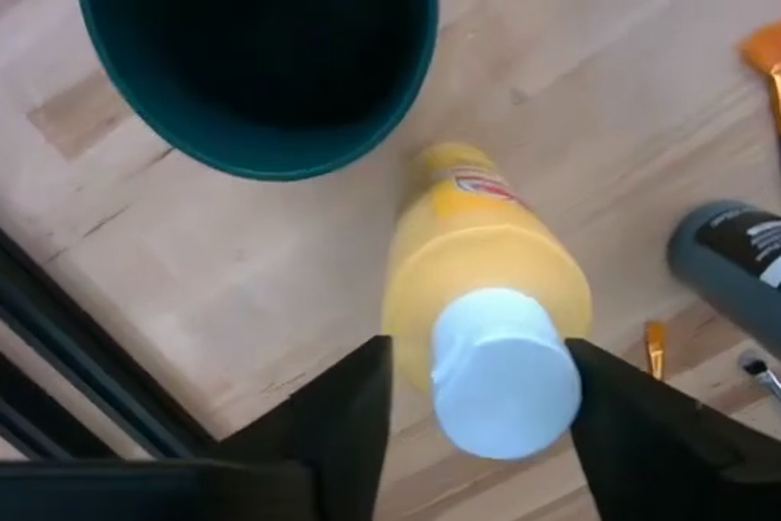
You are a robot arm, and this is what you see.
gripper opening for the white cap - 2.6 cm.
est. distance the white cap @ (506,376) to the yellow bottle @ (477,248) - 3.2 cm.
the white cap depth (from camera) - 8.7 cm.
